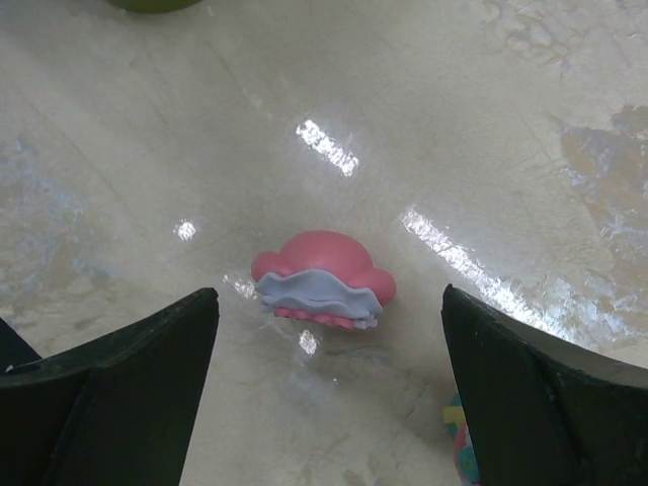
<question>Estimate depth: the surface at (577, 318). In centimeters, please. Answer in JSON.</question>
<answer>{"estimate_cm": 19.0}</answer>
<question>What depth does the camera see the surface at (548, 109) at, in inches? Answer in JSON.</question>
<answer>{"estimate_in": 7.6}</answer>
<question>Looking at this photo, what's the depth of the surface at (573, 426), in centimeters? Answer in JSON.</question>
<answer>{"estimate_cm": 6.8}</answer>
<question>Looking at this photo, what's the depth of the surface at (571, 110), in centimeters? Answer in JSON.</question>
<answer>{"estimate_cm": 19.3}</answer>
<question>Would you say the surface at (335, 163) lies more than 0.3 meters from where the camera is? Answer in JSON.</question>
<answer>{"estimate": false}</answer>
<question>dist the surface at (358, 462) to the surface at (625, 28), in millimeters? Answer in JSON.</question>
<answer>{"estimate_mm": 250}</answer>
